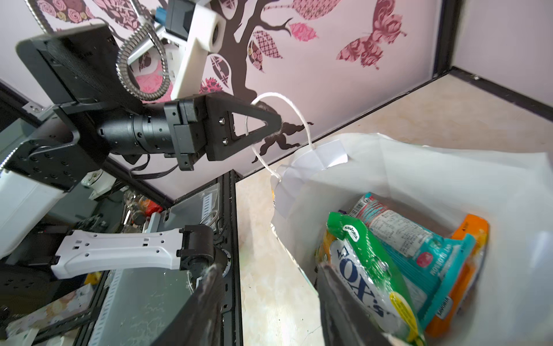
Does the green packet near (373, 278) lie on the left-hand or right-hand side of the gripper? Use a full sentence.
With respect to the fingers, the green packet near (373, 278) is located on the right.
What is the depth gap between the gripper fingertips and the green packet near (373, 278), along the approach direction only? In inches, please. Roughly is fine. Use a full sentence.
Moving straight along its axis, the tool tip reaches the level of the green packet near (373, 278) after 2 inches.
